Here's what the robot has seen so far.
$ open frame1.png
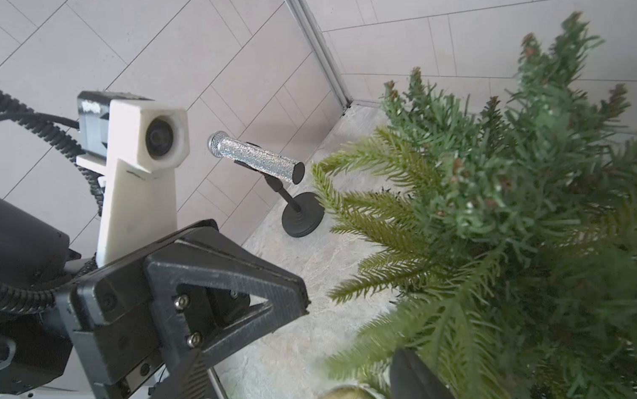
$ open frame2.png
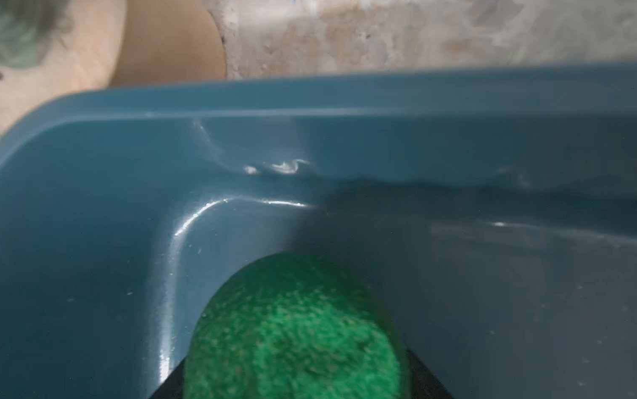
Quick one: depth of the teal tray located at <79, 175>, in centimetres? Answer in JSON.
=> {"answer_cm": 7.6}
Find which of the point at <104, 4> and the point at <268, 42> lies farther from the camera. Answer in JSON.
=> {"answer": "point at <268, 42>"}
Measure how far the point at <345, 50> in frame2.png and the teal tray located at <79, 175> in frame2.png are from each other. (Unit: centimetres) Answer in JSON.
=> {"answer_cm": 9.6}
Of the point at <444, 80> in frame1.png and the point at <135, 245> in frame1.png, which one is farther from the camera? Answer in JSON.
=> {"answer": "point at <444, 80> in frame1.png"}
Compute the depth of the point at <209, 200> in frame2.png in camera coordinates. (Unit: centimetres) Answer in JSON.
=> {"answer_cm": 11.9}
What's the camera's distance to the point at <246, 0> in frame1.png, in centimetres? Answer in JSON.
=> {"answer_cm": 62.2}
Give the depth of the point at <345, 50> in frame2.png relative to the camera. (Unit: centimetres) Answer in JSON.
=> {"answer_cm": 10.8}
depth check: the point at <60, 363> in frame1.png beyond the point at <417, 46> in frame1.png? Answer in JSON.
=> {"answer": false}
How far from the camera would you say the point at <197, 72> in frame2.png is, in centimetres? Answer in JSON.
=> {"answer_cm": 10.6}
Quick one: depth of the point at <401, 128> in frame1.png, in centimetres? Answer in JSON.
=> {"answer_cm": 16.6}
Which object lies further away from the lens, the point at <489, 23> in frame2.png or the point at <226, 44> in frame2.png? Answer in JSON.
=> {"answer": "point at <226, 44> in frame2.png"}
